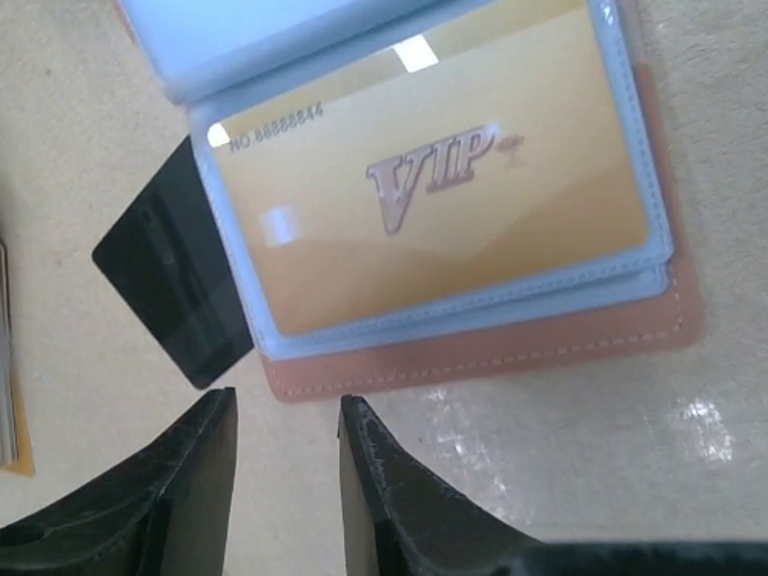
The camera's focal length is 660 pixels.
Could you tell me the width of the card holder @ 513,301 in mm?
68 mm
When you look at this photo, can you tell me which of the two, the black card @ 160,252 or the top gold card @ 427,175, is positioned farther away from the camera that took it?
the black card
how wide the top gold card @ 427,175 is in mm?
54 mm
How long is the card holder @ 513,301 from one end to the other in mm?
96 mm
Give the 3D distance separating the card holder @ 513,301 and the black card @ 160,252. I need it in mm.
99 mm
Length of the top gold card @ 427,175 in mm?
85 mm
